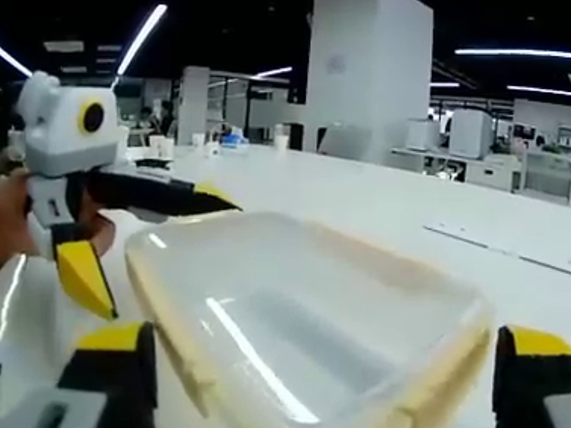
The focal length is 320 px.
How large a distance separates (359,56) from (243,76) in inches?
127.27

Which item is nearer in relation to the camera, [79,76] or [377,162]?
[377,162]

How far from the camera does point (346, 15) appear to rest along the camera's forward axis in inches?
116.43

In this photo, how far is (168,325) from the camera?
0.371ft

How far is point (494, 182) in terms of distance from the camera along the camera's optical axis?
1.962 m

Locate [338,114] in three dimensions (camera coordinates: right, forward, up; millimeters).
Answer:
(551, 3234, 1056)

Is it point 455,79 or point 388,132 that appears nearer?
point 388,132

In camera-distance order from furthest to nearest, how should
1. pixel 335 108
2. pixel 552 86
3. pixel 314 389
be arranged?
pixel 552 86, pixel 335 108, pixel 314 389

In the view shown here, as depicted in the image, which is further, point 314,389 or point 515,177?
point 515,177

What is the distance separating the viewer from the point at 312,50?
3.437 metres

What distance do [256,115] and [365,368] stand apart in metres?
5.879

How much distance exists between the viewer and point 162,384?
17.0 cm

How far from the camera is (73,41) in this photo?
4.776 m

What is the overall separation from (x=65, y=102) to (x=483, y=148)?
2710 mm

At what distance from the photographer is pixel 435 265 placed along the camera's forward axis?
0.355 meters

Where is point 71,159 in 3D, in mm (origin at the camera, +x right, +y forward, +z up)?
(-156, 192, 36)

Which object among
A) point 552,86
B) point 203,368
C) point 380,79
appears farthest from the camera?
point 552,86

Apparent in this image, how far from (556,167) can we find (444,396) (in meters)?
2.310

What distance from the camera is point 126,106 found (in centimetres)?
579.1

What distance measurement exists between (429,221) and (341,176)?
46.4 cm

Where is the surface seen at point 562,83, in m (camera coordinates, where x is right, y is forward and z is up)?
(4.922, 3.755, 2.284)

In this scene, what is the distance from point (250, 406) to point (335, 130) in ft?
6.752

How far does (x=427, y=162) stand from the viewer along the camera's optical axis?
2.874 m
